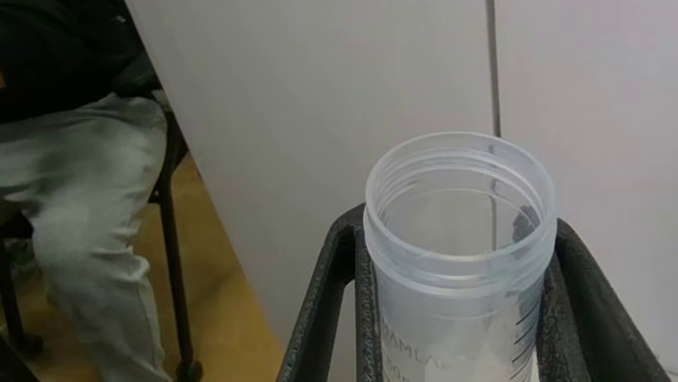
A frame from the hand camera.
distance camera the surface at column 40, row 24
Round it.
98 cm
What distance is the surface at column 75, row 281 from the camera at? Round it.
116 cm
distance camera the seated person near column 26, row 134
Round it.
131 cm
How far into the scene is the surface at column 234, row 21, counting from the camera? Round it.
57 cm
